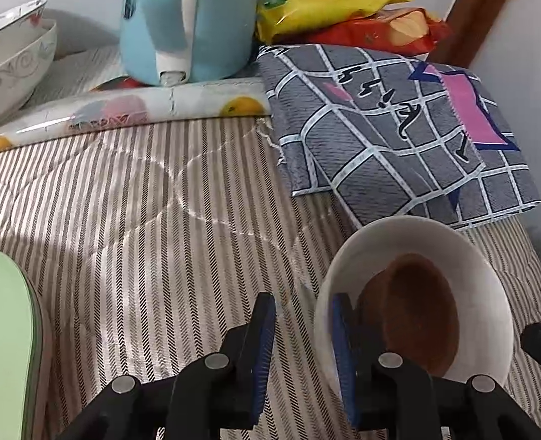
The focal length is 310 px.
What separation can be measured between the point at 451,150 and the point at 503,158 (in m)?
0.071

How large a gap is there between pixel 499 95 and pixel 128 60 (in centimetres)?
52.7

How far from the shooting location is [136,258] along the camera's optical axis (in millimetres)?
191

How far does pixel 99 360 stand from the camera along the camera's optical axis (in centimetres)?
15.2

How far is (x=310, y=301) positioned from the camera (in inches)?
7.61

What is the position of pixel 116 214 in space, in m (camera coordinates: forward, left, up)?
(0.206, 0.113, 0.004)

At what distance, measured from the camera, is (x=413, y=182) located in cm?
17.9

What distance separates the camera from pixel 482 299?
0.153 m

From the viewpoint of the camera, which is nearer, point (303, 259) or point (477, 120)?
point (303, 259)

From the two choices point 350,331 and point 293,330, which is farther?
point 293,330

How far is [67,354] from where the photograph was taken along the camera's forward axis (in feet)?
0.489

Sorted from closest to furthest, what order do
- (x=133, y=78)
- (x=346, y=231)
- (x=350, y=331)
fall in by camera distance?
1. (x=350, y=331)
2. (x=346, y=231)
3. (x=133, y=78)

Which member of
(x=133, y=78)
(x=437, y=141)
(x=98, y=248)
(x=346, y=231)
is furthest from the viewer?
(x=133, y=78)

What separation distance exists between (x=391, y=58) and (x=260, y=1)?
161 millimetres

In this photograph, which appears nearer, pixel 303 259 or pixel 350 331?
pixel 350 331

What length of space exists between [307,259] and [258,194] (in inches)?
2.42

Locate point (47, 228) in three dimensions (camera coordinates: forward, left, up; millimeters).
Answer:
(190, 170, -5)

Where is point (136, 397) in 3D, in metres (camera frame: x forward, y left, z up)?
(0.064, 0.035, -0.044)

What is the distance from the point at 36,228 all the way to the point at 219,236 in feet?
0.487

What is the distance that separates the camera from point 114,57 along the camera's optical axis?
0.316 metres

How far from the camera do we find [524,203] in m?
0.231

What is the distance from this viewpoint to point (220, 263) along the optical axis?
199 mm

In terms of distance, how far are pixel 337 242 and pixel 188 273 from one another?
0.107 meters
